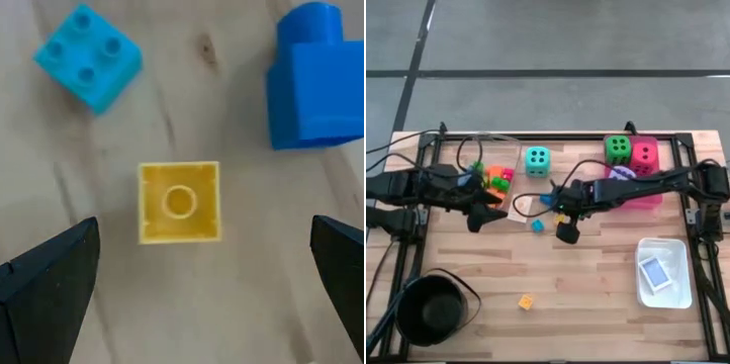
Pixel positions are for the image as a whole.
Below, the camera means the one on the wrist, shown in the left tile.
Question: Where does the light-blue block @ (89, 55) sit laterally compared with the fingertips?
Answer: left 1.9 in

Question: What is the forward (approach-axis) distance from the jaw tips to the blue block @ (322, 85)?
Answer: approximately 1.4 in

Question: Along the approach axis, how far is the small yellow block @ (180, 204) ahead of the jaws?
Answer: approximately 1.0 in

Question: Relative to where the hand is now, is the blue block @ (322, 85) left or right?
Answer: right

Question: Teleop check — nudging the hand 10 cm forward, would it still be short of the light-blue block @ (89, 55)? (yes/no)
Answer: no

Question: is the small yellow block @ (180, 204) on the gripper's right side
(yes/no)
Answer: no

